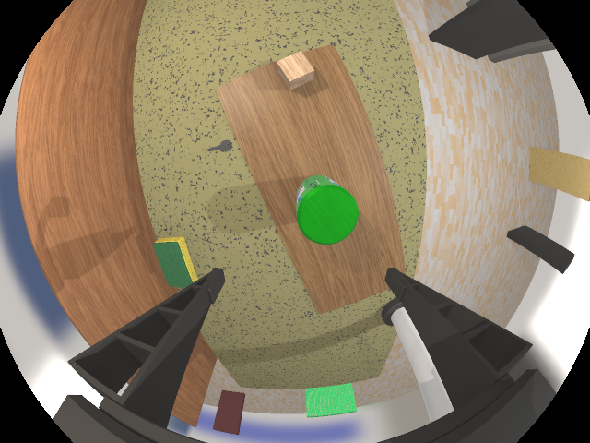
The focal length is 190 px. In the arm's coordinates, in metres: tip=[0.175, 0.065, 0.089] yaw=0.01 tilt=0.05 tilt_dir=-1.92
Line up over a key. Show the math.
Key: at (222, 146)
Where the gripper would land: (302, 217)
Gap right in the picture: about -0.132 m
Gap up in the picture: about 0.087 m
Picture right, in the arm's axes = (cos(yaw), sin(yaw)) = (cos(0.01), sin(0.01)) = (1.000, 0.010)
Picture up, in the arm's axes = (-sin(yaw), cos(yaw)) = (-0.010, 1.000)
Move = gap right * picture right + gap up * picture up = -0.132 * (1.000, 0.010) + 0.087 * (-0.010, 1.000) = (-0.133, 0.086) m
Target = tip + move = (0.175, 0.065) + (-0.133, 0.086) = (0.042, 0.151) m
Distance to move = sqrt((-0.133)^2 + 0.086^2) = 0.158 m
Lined up to begin with (within 0.02 m)? 0.158 >= 0.02, so no
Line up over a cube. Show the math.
Cube: at (295, 70)
Where the gripper would land: (302, 217)
Gap right in the picture: about -0.011 m
Gap up in the picture: about 0.199 m
Picture right, in the arm's axes = (cos(yaw), sin(yaw)) = (cos(0.01), sin(0.01)) = (1.000, 0.010)
Picture up, in the arm's axes = (-sin(yaw), cos(yaw)) = (-0.010, 1.000)
Move = gap right * picture right + gap up * picture up = -0.011 * (1.000, 0.010) + 0.199 * (-0.010, 1.000) = (-0.013, 0.199) m
Target = tip + move = (0.175, 0.065) + (-0.013, 0.199) = (0.162, 0.264) m
Distance to move = sqrt((-0.013)^2 + 0.199^2) = 0.199 m
Lined up to begin with (within 0.02 m)? 0.199 >= 0.02, so no
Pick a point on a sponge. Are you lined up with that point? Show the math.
Sponge: at (175, 261)
Where the gripper would land: (302, 217)
Gap right in the picture: about -0.249 m
Gap up in the picture: about -0.126 m
Picture right, in the arm's axes = (cos(yaw), sin(yaw)) = (cos(0.01), sin(0.01)) = (1.000, 0.010)
Picture up, in the arm's axes = (-sin(yaw), cos(yaw)) = (-0.010, 1.000)
Move = gap right * picture right + gap up * picture up = -0.249 * (1.000, 0.010) + (-0.126) * (-0.010, 1.000) = (-0.248, -0.128) m
Target = tip + move = (0.175, 0.065) + (-0.248, -0.128) = (-0.073, -0.063) m
Distance to move = sqrt((-0.248)^2 + (-0.128)^2) = 0.279 m
Lined up (within 0.02 m)? 0.279 >= 0.02, so no
